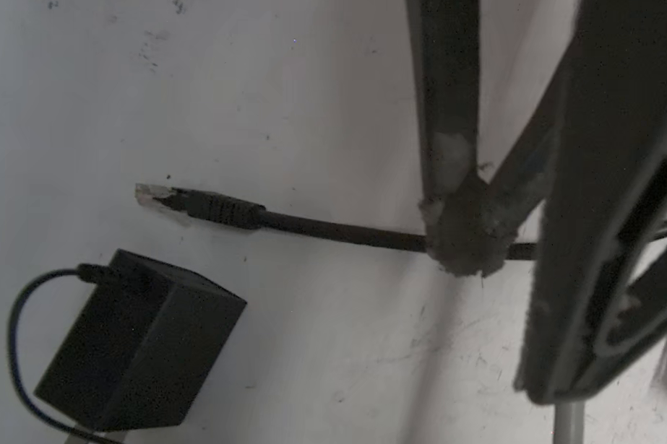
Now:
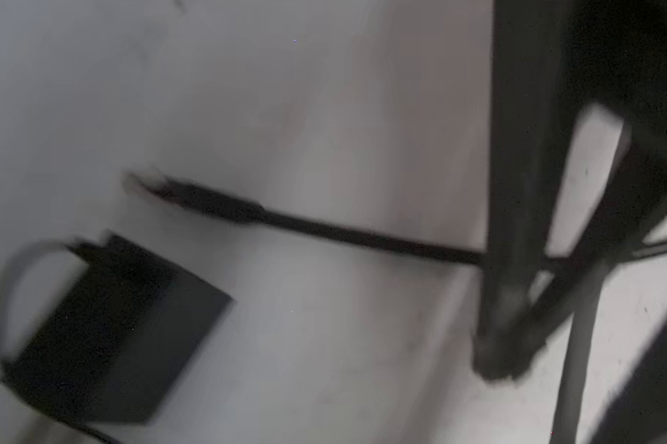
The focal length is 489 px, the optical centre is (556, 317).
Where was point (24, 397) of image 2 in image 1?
[58, 410]
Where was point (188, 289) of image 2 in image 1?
[195, 300]
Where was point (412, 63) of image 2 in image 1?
[405, 43]
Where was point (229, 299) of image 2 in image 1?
[244, 303]
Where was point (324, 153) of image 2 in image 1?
[323, 148]
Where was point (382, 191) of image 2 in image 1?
[381, 184]
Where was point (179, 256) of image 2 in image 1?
[195, 262]
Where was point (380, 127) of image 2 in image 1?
[376, 115]
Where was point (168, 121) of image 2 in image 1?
[176, 128]
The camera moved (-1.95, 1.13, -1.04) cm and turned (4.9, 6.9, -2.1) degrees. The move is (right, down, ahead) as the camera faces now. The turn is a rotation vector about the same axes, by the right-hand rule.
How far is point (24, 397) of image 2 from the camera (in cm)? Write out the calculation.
In image 1: (58, 410)
Lens distortion: small
Without the rotation = (58, 410) rotated by (-4.9, -6.9, 2.1) degrees = (-97, 449)
Shift in x = -97 - 24 = -121 px
Pixels from centre = -97 - 556 = -653 px
Depth = (focal length · move right - pixels from centre · move ahead) / shift = (489 · (-1.95) - (-653) · (-1.04)) / (-121) = (-953.55 - 679.12) / (-121) = -1632.67 / (-121) = 13.5 cm
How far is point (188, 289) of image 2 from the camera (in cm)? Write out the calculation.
In image 1: (195, 300)
Lens distortion: small
Without the rotation = (195, 300) rotated by (-4.9, -6.9, 2.1) degrees = (95, 327)
Shift in x = 95 - 188 = -93 px
Pixels from centre = 95 - 556 = -461 px
Depth = (focal length · move right - pixels from centre · move ahead) / shift = (489 · (-1.95) - (-461) · (-1.04)) / (-93) = (-953.55 - 479.44) / (-93) = -1432.99 / (-93) = 15.4 cm
